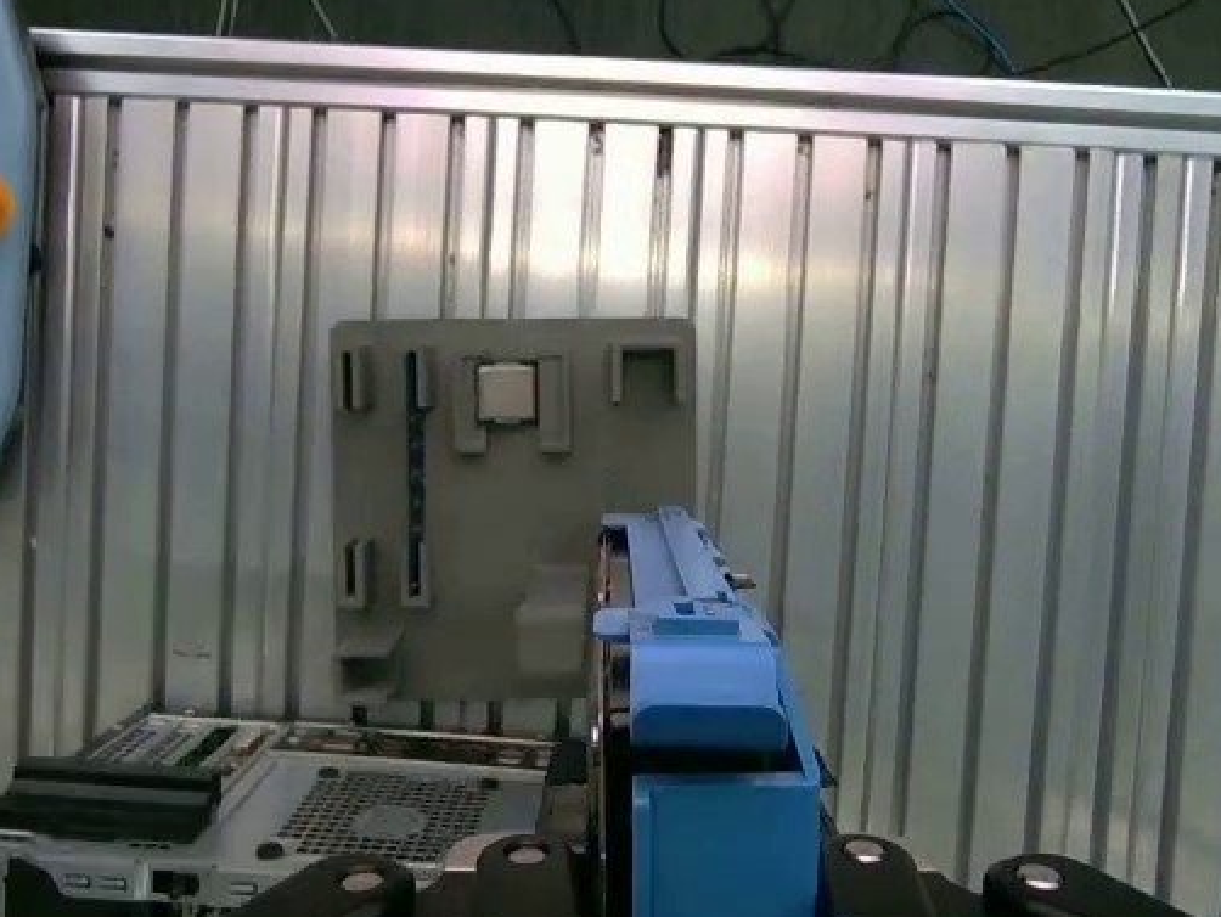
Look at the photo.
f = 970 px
Input: Using the camera axes x right, y forward, z up, what are the x, y, z coordinates of the disk in mm?
Output: (9, 115, -29)
Input: Hey, could you tell me where the small silver chip sits relative to the gripper camera? Give me x, y, z in mm, with the axes defined as x right, y forward, z up.
Output: (-60, 541, 14)
